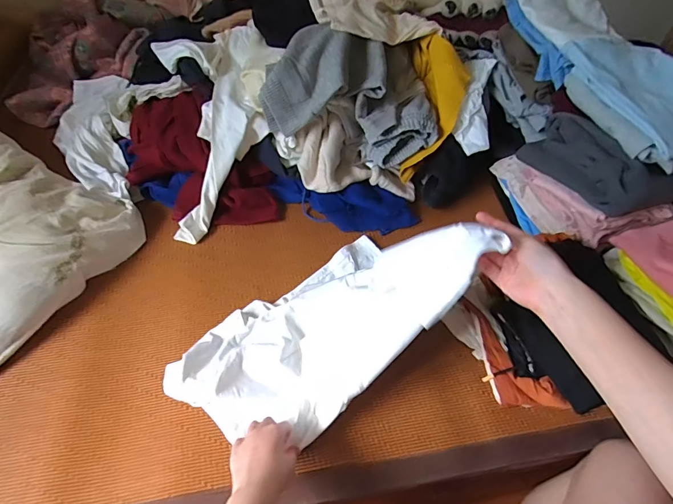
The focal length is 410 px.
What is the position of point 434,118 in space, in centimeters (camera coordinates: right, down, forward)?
(22.4, -30.6, 93.9)

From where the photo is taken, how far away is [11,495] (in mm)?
546

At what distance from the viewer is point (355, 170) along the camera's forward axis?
0.947 meters

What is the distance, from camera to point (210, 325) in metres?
0.731

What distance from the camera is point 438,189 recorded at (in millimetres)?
918

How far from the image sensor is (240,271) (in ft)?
2.677

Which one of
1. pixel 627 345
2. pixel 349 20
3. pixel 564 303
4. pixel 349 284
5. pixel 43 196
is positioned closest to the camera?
pixel 627 345

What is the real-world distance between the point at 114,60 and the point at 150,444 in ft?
3.463

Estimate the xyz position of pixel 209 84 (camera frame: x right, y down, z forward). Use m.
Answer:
(-0.279, -0.368, 0.902)

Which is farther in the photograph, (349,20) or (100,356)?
(349,20)

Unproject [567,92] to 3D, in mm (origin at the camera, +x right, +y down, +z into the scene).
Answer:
(460, -318, 820)

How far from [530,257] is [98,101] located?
1118mm

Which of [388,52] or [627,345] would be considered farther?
[388,52]

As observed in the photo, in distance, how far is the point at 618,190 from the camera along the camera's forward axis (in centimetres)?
72.5

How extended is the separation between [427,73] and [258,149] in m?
0.460

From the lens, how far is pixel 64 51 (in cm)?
110.1

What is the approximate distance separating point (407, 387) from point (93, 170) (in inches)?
31.83

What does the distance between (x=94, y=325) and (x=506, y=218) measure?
0.881m

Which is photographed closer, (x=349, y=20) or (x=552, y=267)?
(x=552, y=267)

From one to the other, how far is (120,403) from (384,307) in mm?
436

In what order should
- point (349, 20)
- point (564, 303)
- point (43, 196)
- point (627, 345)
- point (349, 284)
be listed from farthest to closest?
1. point (349, 20)
2. point (43, 196)
3. point (349, 284)
4. point (564, 303)
5. point (627, 345)

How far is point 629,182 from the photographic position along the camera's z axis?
721 millimetres

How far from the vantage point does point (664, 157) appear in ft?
2.191
